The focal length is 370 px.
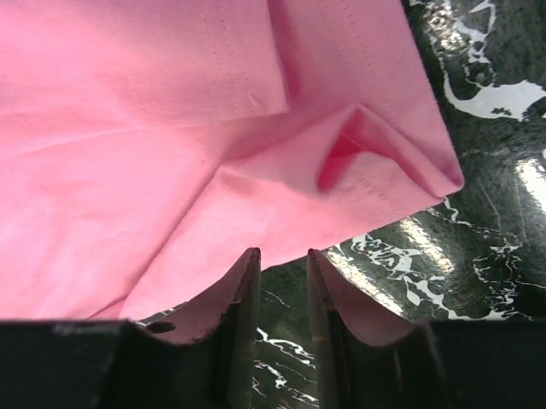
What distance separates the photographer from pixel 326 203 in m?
0.16

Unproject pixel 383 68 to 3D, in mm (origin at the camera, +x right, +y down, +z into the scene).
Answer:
(37, -45, 122)

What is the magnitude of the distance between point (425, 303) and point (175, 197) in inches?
6.14

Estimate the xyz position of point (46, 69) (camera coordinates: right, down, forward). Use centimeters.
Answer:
(-9.0, -5.4, 15.0)

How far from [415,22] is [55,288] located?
11.47 inches

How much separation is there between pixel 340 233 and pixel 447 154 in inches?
2.28

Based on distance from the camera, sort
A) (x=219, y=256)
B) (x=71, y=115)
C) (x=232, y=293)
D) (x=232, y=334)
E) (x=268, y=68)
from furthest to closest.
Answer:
1. (x=219, y=256)
2. (x=71, y=115)
3. (x=268, y=68)
4. (x=232, y=293)
5. (x=232, y=334)

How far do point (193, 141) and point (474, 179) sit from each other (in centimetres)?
12.0

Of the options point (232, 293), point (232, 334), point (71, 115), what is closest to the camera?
point (232, 334)

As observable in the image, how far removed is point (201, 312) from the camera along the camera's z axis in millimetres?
85

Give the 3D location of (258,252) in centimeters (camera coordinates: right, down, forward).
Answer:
(-0.6, 1.9, 14.9)

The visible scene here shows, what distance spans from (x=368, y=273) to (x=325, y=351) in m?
0.12

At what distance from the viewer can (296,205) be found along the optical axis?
0.536 ft

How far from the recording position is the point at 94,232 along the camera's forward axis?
22.3 centimetres

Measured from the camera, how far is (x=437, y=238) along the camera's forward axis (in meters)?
0.18

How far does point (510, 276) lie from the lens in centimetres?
18.8

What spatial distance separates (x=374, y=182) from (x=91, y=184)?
141 mm

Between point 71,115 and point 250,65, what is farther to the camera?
point 71,115

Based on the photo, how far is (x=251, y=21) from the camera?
0.12 metres

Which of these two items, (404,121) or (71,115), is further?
(71,115)

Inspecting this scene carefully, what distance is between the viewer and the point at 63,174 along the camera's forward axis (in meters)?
0.19

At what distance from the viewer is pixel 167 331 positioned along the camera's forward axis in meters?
0.07

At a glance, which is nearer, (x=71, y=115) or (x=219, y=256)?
(x=71, y=115)
